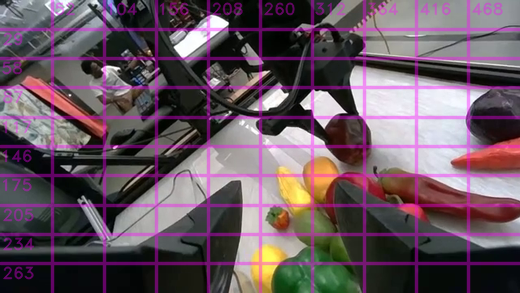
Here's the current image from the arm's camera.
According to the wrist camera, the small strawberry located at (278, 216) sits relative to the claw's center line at 6.7 inches down.
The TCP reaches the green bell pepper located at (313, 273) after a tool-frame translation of 1.3 inches to the right, 5.2 inches down and 3.5 inches forward.
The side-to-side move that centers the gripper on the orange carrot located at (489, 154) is 9.4 inches to the right.
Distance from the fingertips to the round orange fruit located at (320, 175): 10.7 inches.
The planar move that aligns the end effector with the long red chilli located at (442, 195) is 7.0 inches to the right and 3.4 inches down.
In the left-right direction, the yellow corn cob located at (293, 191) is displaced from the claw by 1.3 inches to the right.
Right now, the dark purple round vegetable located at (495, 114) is 12.1 inches from the gripper tips.
